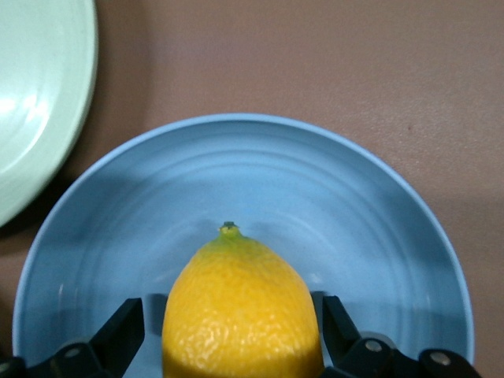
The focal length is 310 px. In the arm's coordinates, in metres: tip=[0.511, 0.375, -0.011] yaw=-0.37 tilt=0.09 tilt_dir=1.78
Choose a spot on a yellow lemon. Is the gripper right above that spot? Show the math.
Yellow lemon: at (240, 308)
Spot straight below the gripper: (233, 301)
Error right in the image ≈ 0.010 m
Error up in the image ≈ 0.025 m (measured in the arm's xy plane; from this camera angle, the point appears below the landing spot)
Image right, in the arm's axes = (cos(yaw), sin(yaw)) = (cos(-0.37), sin(-0.37)) = (0.932, -0.362)
Image up, in the arm's axes = (-sin(yaw), cos(yaw)) = (0.362, 0.932)
Move = error right × image right + error up × image up = 0.010 × (0.932, -0.362) + 0.025 × (0.362, 0.932) = (0.018, 0.020) m
New position = tip + move = (0.511, 0.375) + (0.018, 0.020) = (0.529, 0.395) m
Distance to move = √(0.018² + 0.020²) = 0.027 m
Lined up (within 0.02 m)? 0.027 ≥ 0.02, so no
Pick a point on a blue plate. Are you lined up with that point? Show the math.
Blue plate: at (354, 204)
Spot straight below the gripper: (233, 301)
Error right in the image ≈ 0.057 m
Error up in the image ≈ 0.054 m
Image right, in the arm's axes = (cos(yaw), sin(yaw)) = (cos(-0.37), sin(-0.37)) = (0.932, -0.362)
Image up, in the arm's axes = (-sin(yaw), cos(yaw)) = (0.362, 0.932)
Move = error right × image right + error up × image up = 0.057 × (0.932, -0.362) + 0.054 × (0.362, 0.932) = (0.073, 0.030) m
New position = tip + move = (0.511, 0.375) + (0.073, 0.030) = (0.584, 0.405) m
Distance to move = √(0.073² + 0.030²) = 0.079 m
Lined up (within 0.02 m)? 0.079 ≥ 0.02, so no
